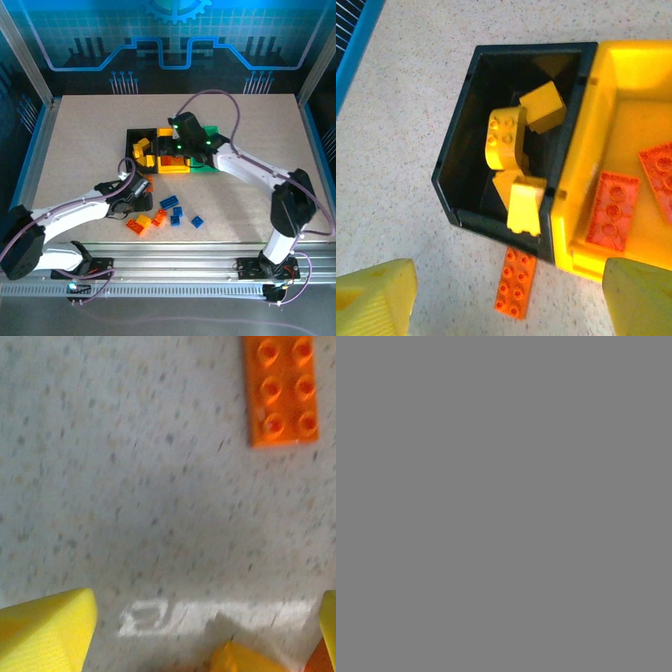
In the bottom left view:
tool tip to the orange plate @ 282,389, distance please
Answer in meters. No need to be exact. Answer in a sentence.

The separation between the fingertips and the orange plate @ 282,389 measures 0.10m.

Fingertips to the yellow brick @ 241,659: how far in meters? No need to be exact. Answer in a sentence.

From the end effector fingertips to the yellow brick @ 241,659 it is 0.05m.

